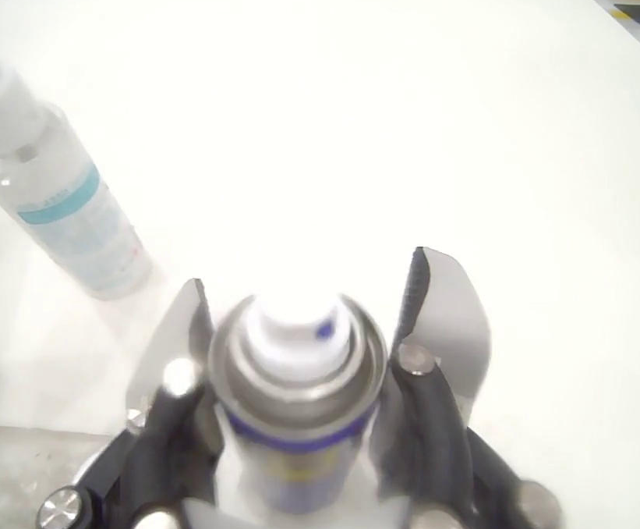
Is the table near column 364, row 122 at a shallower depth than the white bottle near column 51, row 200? no
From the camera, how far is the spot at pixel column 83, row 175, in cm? 14.5 cm
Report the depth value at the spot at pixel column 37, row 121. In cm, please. 12.4 cm
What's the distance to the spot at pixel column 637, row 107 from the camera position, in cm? 32.7 cm
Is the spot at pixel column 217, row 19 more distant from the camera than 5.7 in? yes
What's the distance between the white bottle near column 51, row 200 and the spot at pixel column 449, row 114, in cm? 27.5 cm
